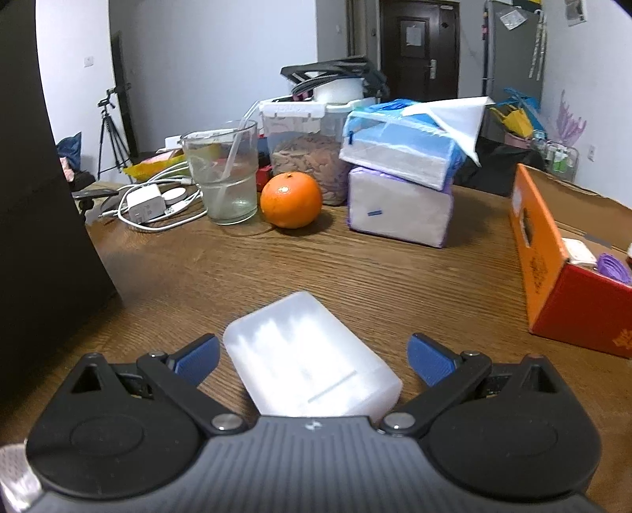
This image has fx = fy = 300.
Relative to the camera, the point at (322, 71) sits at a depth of 28.1 cm.
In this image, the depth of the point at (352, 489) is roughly 4.0 cm.
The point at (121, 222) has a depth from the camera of 36.1 cm.
